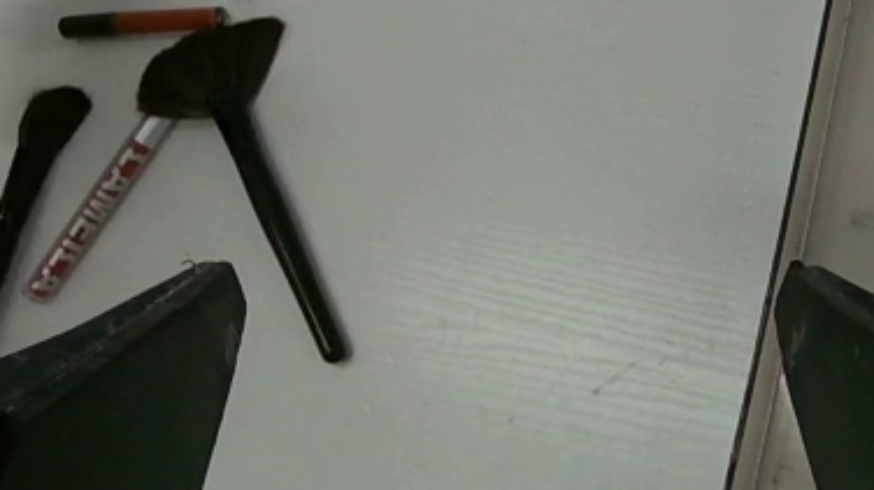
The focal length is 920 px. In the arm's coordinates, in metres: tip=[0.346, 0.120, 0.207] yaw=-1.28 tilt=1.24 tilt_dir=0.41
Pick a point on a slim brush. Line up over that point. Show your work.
Slim brush: at (8, 228)
Spot straight below the gripper: (695, 404)
Gap right in the image: about -0.329 m
Gap up in the image: about 0.093 m
Image right, in the arm's axes = (cos(yaw), sin(yaw)) = (cos(-1.28), sin(-1.28)) = (0.287, -0.958)
Image up, in the arm's axes = (-sin(yaw), cos(yaw)) = (0.958, 0.287)
Move = gap right * image right + gap up * image up = -0.329 * (0.287, -0.958) + 0.093 * (0.958, 0.287) = (-0.005, 0.342) m
Target = tip + move = (0.346, 0.120) + (-0.005, 0.342) = (0.341, 0.462) m
Distance to move = sqrt((-0.005)^2 + 0.342^2) = 0.342 m
Lined up already (within 0.02 m)? 0.342 >= 0.02, so no
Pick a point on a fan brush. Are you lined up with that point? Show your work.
Fan brush: at (261, 193)
Spot straight below the gripper: (695, 404)
Gap right in the image: about -0.185 m
Gap up in the image: about 0.097 m
Image right, in the arm's axes = (cos(yaw), sin(yaw)) = (cos(-1.28), sin(-1.28)) = (0.287, -0.958)
Image up, in the arm's axes = (-sin(yaw), cos(yaw)) = (0.958, 0.287)
Move = gap right * image right + gap up * image up = -0.185 * (0.287, -0.958) + 0.097 * (0.958, 0.287) = (0.040, 0.205) m
Target = tip + move = (0.346, 0.120) + (0.040, 0.205) = (0.386, 0.325) m
Distance to move = sqrt(0.040^2 + 0.205^2) = 0.209 m
Lined up (within 0.02 m)? 0.209 >= 0.02, so no
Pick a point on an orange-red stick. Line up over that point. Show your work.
Orange-red stick: at (140, 22)
Spot straight below the gripper: (695, 404)
Gap right in the image: about -0.269 m
Gap up in the image: about 0.200 m
Image right, in the arm's axes = (cos(yaw), sin(yaw)) = (cos(-1.28), sin(-1.28)) = (0.287, -0.958)
Image up, in the arm's axes = (-sin(yaw), cos(yaw)) = (0.958, 0.287)
Move = gap right * image right + gap up * image up = -0.269 * (0.287, -0.958) + 0.200 * (0.958, 0.287) = (0.114, 0.315) m
Target = tip + move = (0.346, 0.120) + (0.114, 0.315) = (0.460, 0.435) m
Distance to move = sqrt(0.114^2 + 0.315^2) = 0.335 m
Lined up already (within 0.02 m)? 0.335 >= 0.02, so no
